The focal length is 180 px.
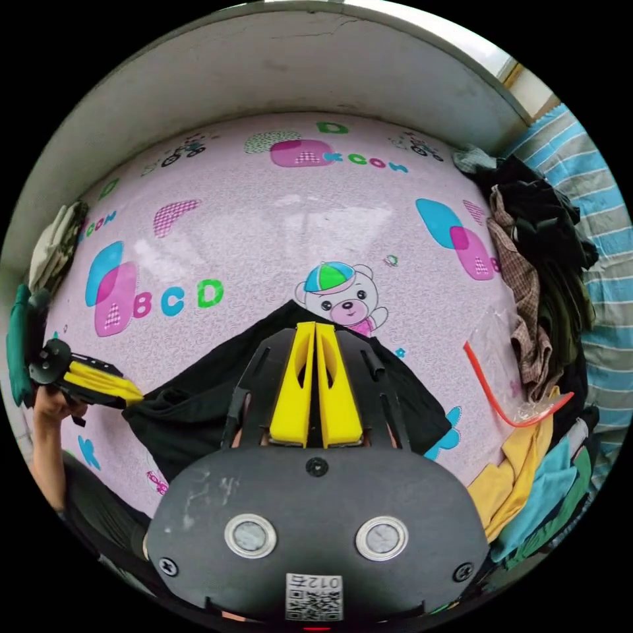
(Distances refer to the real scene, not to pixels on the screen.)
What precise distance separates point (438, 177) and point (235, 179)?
0.600 metres

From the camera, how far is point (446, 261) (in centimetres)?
33.5

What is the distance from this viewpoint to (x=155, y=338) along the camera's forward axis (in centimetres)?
23.8

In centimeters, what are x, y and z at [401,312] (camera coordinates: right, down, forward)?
(14.1, -1.6, 29.6)

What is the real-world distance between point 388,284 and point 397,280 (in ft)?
0.072

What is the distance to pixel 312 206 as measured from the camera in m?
0.317

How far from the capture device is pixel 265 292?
0.275 meters

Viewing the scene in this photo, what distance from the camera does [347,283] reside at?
0.961 feet

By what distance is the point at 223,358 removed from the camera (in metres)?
0.240

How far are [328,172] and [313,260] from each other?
0.248 meters

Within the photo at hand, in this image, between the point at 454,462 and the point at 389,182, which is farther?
the point at 389,182

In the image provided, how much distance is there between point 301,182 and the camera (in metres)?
0.327

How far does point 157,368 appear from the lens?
230 mm

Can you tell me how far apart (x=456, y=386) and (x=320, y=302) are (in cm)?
30.4

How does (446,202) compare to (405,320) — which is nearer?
(405,320)

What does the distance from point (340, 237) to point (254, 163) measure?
0.294m

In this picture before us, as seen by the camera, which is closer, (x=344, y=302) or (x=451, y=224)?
(x=344, y=302)

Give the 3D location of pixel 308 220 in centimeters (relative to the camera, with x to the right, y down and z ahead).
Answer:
(-1.9, -18.4, 30.9)

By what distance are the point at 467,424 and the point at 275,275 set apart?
47.3cm

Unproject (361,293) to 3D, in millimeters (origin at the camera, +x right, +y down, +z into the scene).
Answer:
(70, -47, 293)

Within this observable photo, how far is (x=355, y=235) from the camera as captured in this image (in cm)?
31.4
